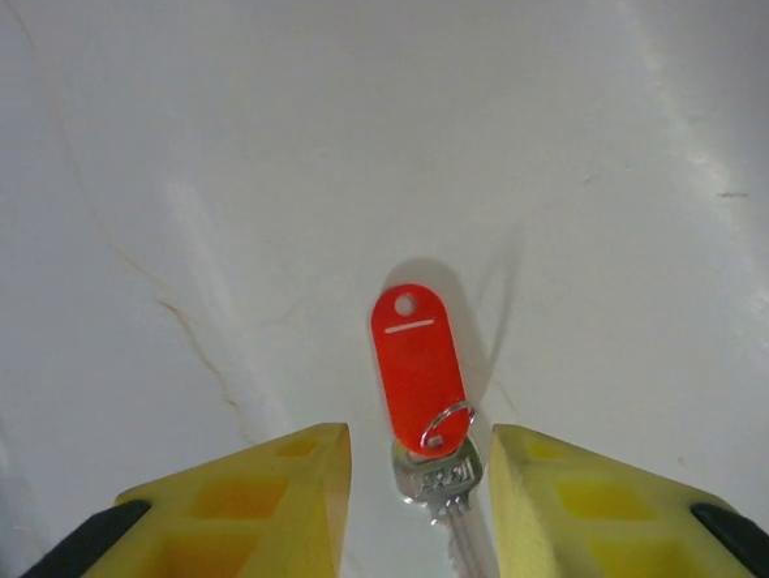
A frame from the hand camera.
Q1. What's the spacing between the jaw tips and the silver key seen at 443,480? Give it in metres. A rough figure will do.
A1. approx 0.06 metres

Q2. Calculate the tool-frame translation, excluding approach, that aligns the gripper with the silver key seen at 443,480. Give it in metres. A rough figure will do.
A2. Move 0.01 metres right and 0.05 metres down.

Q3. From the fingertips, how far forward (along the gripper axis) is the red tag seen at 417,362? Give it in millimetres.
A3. About 49 millimetres along the axis.

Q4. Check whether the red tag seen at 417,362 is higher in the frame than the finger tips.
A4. Yes.

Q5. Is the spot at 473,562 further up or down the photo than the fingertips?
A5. In the photo, the spot at 473,562 appears further down.

